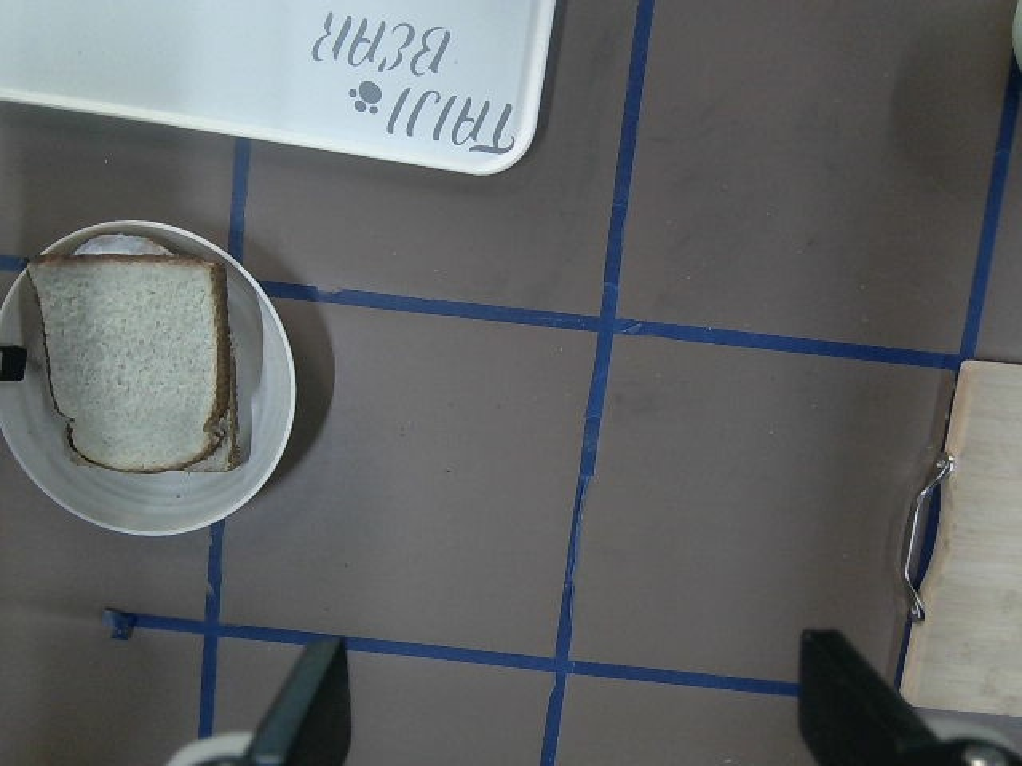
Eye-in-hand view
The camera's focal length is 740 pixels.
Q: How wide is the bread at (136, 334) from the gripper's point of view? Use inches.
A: 4.2in
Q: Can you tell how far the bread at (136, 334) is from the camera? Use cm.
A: 44.8cm
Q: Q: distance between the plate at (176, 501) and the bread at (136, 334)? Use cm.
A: 12.0cm
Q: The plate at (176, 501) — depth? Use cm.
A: 49.6cm
